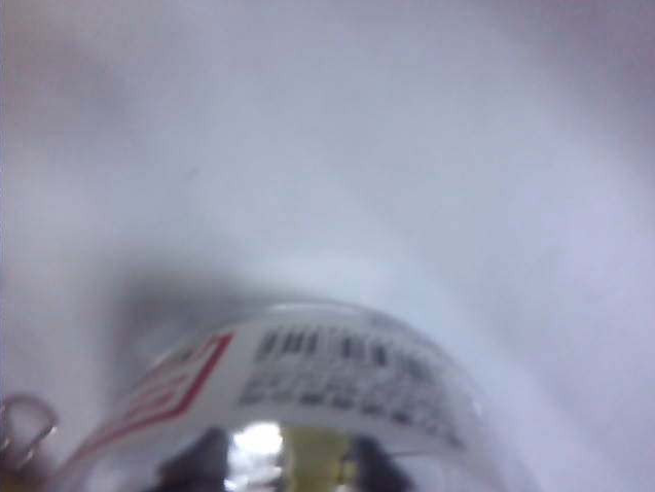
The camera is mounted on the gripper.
Tell me the distance from the viewpoint to the surface at (x=562, y=402). A rough figure will do.
Answer:
10 cm
Give the depth of the surface at (x=543, y=364) relative to the camera. A rough figure will do.
Answer:
10 cm
Estimate the camera's range to the surface at (x=247, y=296). A rough figure will do.
Answer:
10 cm
Based on this photo, what's the distance between the surface at (x=64, y=183) and the surface at (x=617, y=370)? A rough figure will do.
Answer:
12 cm
Depth of the surface at (x=64, y=183) from the viewer? A rough figure will do.
Answer:
9 cm
